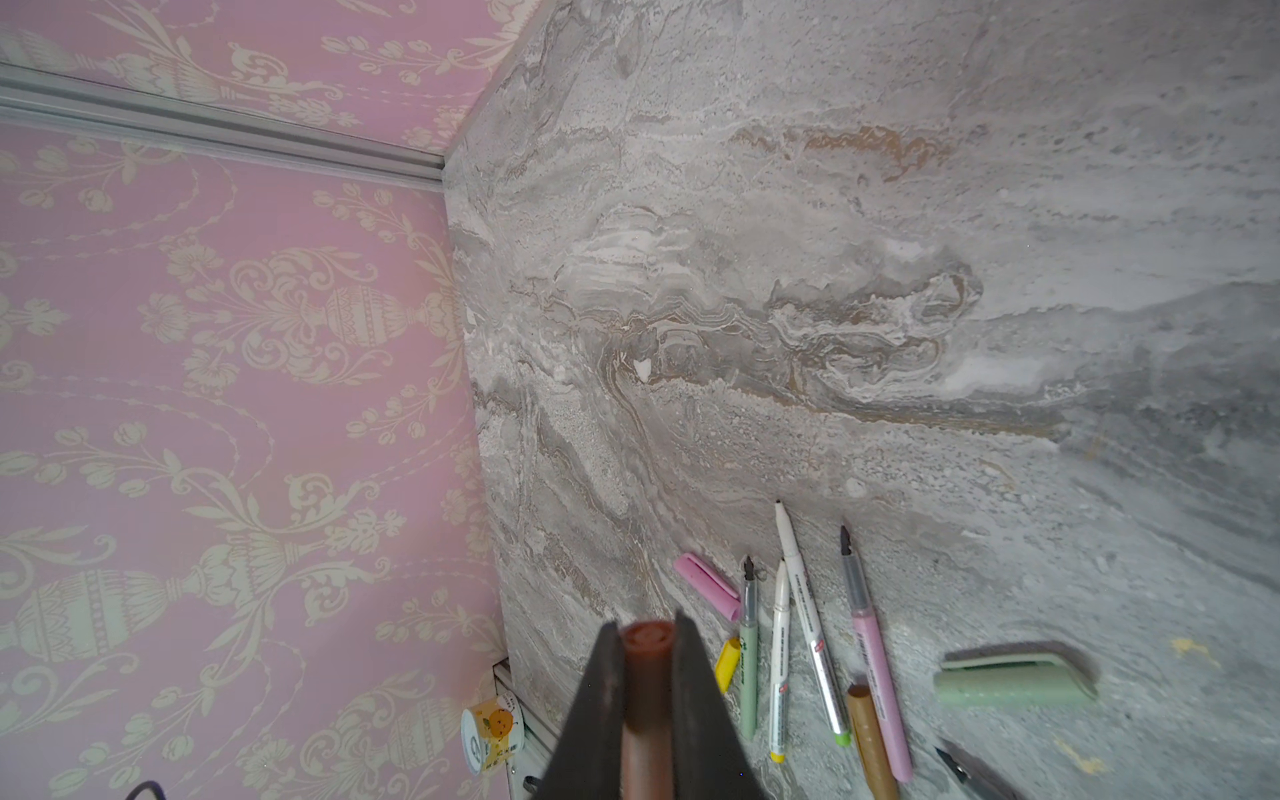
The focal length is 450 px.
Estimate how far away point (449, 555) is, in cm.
67.8
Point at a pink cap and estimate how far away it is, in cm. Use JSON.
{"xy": [713, 587], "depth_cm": 31.5}
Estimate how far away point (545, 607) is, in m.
0.540
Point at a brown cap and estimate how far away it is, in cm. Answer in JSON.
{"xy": [860, 704], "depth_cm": 24.1}
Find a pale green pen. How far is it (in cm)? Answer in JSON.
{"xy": [749, 631], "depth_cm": 29.5}
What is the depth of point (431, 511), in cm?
66.5
